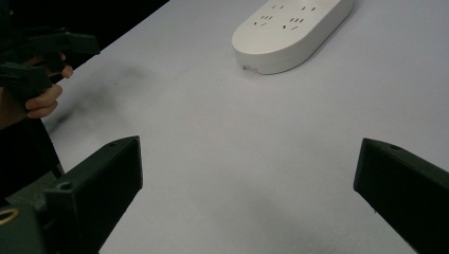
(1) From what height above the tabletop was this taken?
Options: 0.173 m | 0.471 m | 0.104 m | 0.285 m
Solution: 0.173 m
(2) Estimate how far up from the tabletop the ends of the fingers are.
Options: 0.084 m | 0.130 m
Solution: 0.084 m
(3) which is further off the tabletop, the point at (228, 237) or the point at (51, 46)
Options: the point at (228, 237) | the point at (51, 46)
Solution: the point at (51, 46)
